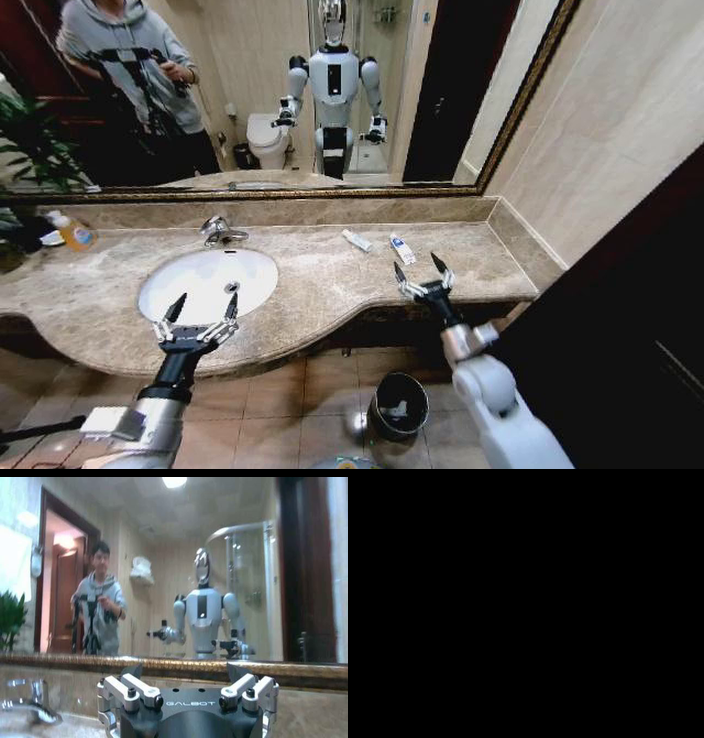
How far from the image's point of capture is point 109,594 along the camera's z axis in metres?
1.670

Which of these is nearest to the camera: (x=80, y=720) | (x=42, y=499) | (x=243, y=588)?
(x=80, y=720)

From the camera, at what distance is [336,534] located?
72.6 centimetres

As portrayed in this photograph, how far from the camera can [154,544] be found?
2792 millimetres

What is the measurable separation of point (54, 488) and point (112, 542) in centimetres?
65.4

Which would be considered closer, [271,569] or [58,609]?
[271,569]

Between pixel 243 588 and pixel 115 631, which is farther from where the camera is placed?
pixel 243 588

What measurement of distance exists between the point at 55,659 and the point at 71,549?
172.0cm

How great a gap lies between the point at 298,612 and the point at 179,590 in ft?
5.320

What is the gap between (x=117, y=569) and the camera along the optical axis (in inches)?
81.54

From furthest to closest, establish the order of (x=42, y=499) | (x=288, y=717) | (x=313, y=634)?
1. (x=42, y=499)
2. (x=313, y=634)
3. (x=288, y=717)

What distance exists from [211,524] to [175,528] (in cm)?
48.7

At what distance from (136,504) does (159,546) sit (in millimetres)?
743

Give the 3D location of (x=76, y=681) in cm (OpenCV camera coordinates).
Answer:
(-39.3, 20.6, 70.0)

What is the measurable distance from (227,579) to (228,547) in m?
0.473

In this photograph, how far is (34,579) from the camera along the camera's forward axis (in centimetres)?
147.9

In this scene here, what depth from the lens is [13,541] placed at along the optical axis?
134.6 centimetres

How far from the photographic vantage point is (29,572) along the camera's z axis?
4.704 feet

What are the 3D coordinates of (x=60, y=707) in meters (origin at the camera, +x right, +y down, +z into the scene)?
(-0.458, 0.286, 0.707)

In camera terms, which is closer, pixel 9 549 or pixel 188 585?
pixel 9 549

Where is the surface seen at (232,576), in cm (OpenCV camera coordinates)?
(77.5, -36.1, 239.4)

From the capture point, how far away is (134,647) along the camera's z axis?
233.4 cm

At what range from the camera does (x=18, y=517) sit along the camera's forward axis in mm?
1386
